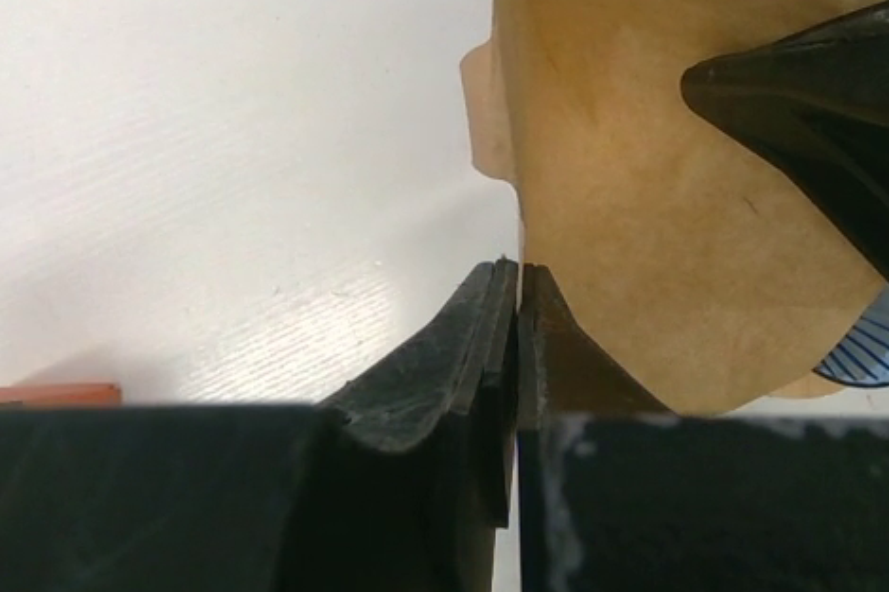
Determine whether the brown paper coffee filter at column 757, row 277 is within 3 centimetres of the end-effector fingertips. no
